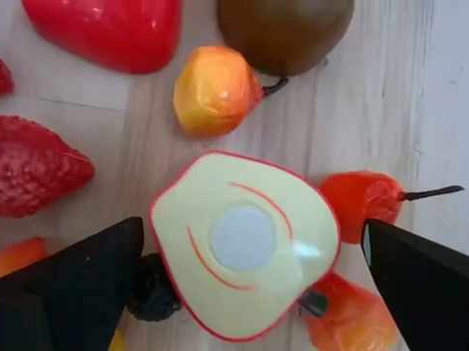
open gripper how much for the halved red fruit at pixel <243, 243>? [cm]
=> 5.2
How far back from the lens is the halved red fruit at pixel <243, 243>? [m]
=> 0.095
